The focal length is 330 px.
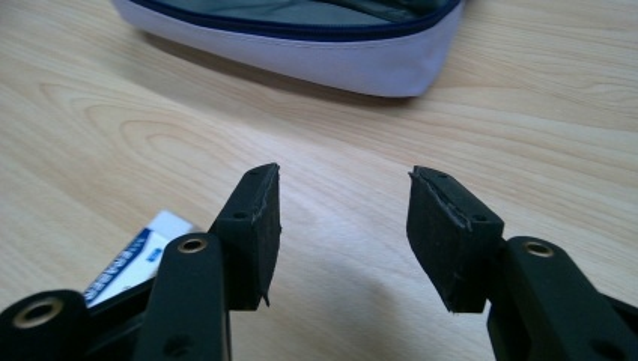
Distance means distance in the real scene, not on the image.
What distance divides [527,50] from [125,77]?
0.857 feet

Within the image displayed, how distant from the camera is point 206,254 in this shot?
0.065m

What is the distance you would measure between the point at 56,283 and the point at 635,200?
0.248 m

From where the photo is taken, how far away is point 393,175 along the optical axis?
6.16 inches

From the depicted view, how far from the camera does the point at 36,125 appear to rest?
186 mm

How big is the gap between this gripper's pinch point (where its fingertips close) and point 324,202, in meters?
0.037

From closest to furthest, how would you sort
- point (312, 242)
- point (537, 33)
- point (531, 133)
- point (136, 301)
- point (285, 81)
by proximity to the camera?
point (136, 301), point (312, 242), point (531, 133), point (285, 81), point (537, 33)

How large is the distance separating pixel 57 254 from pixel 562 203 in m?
0.220

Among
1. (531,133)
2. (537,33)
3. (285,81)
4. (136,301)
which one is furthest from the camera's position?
(537,33)

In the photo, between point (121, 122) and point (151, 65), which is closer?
point (121, 122)

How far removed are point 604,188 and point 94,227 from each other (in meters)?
0.231

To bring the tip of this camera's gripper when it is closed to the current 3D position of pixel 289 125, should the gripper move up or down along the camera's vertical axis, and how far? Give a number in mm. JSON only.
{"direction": "up", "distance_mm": 36}

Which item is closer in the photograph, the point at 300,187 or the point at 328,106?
the point at 300,187

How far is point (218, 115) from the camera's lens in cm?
18.5

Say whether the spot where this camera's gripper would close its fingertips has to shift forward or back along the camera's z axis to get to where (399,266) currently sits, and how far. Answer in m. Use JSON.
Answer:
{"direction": "forward", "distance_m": 0.018}

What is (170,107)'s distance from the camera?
190 millimetres

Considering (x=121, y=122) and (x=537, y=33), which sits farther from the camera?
(x=537, y=33)

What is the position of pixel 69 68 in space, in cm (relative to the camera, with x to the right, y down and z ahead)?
(-16.6, -7.5, 21.7)

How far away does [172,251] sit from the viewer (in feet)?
0.218

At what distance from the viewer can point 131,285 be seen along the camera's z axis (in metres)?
0.118

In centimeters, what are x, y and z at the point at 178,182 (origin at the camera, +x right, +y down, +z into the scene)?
(-6.8, 0.1, 15.8)

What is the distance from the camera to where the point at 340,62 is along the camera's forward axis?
6.07 inches

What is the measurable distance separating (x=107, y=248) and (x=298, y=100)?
0.121 metres

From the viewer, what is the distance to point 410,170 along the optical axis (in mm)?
158

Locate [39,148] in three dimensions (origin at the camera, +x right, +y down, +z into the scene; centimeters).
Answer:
(-15.0, -1.7, 17.5)

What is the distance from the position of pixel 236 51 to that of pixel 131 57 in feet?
0.325

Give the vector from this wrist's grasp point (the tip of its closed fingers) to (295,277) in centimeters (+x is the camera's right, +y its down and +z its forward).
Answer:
(-1.8, 3.2, 1.7)
